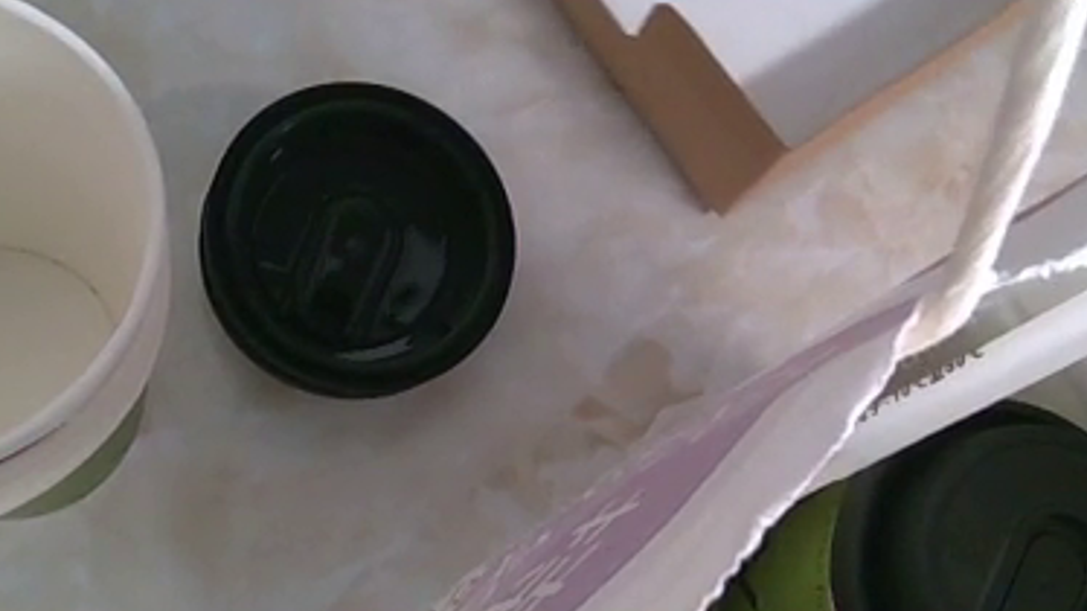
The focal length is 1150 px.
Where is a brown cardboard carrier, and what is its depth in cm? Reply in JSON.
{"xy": [722, 146], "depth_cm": 37.1}
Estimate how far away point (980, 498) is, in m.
0.244
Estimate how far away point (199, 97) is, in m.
0.362
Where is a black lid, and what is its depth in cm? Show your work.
Pixel: (356, 248)
Endpoints: (357, 82), (357, 397)
Apparent span = 397 − 82 = 315 px
Physical span ≈ 9.1 cm
Distance = focal length × physical span ÷ apparent span = 1150 × 9.1 ÷ 315 = 33.2 cm
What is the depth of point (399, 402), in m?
0.353
